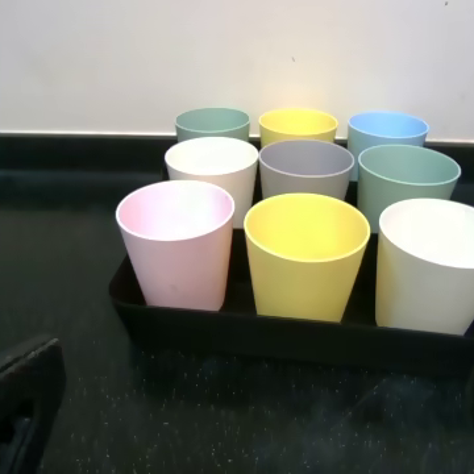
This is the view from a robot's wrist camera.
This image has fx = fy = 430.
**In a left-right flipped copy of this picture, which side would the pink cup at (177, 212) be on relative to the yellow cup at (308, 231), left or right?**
Right

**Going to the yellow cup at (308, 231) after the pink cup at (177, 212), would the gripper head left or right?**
Right

